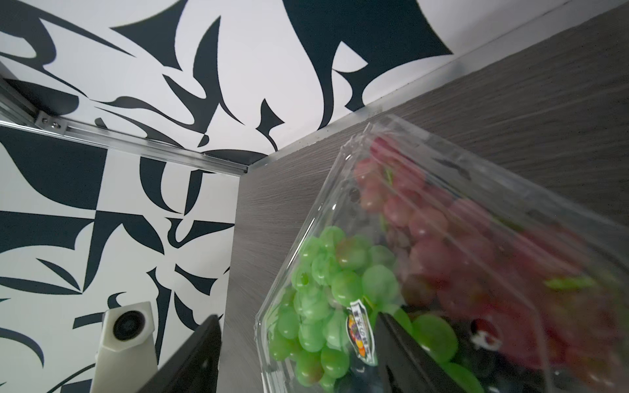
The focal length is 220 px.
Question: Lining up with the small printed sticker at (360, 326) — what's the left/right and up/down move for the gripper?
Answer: 2.8 cm right; 1.5 cm down

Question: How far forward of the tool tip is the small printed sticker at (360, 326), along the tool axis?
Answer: ~0.9 cm

